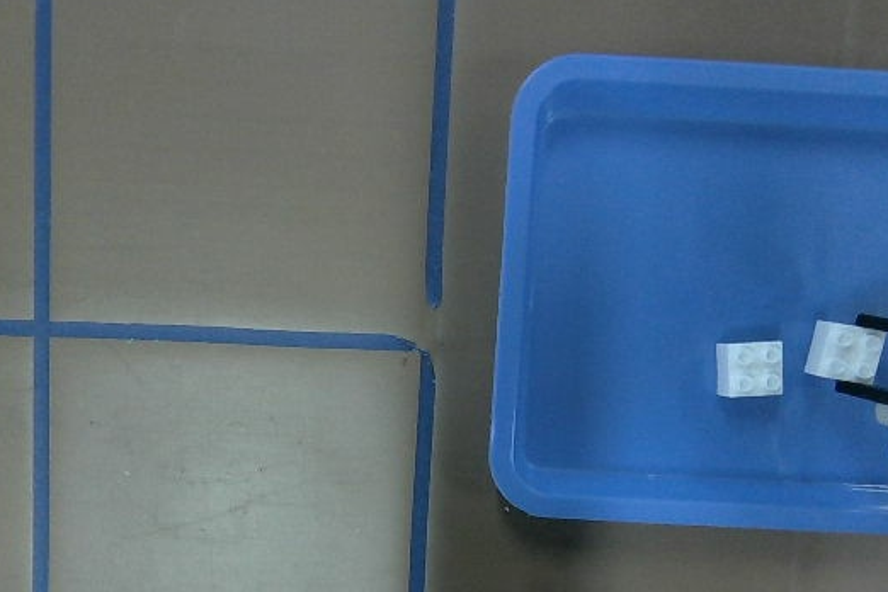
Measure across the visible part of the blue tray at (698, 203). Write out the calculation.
True span ≈ 26.2 cm
Edge pixels: (710, 523), (731, 64)
Apparent span = √((731 - 710)² + (523 - 64)²) = 459 px
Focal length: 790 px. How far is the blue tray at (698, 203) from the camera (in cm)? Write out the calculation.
Depth = focal length · true span / apparent span = 790 · 26.2 / 459 = 45.1 cm
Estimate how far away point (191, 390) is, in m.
0.492
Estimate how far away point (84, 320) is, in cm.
48.8
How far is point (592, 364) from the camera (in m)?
0.487
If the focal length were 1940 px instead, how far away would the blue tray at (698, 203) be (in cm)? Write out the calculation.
Depth = focal length · true span / apparent span = 1940 · 26.2 / 459 = 110.7 cm
